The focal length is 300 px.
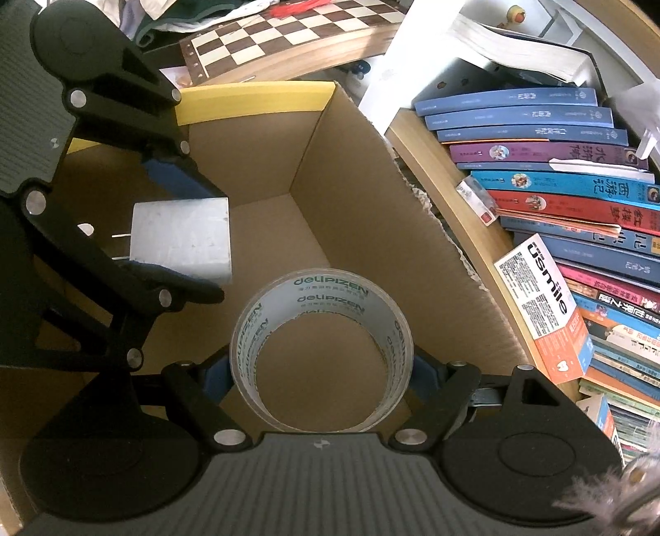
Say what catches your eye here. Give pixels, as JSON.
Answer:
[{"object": "tape roll", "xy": [322, 318]}]

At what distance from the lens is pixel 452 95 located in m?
0.310

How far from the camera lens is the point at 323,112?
0.193 metres

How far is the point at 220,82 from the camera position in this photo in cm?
26.0

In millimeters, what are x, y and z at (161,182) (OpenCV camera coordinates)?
(-74, -43, 127)

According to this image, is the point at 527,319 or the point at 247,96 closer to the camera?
the point at 247,96

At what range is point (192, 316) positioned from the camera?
0.206 meters

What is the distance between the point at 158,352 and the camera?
0.626ft

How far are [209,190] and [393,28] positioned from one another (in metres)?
0.310

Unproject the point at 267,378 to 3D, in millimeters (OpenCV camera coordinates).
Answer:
(-35, 71, 201)

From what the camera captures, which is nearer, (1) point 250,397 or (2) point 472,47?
(1) point 250,397

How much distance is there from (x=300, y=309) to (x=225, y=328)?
8.0 cm

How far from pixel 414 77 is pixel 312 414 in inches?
12.37

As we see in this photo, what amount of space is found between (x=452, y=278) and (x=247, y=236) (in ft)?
0.524

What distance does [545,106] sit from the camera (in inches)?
8.23

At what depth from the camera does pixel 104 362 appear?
74 millimetres

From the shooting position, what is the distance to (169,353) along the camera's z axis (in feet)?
0.631
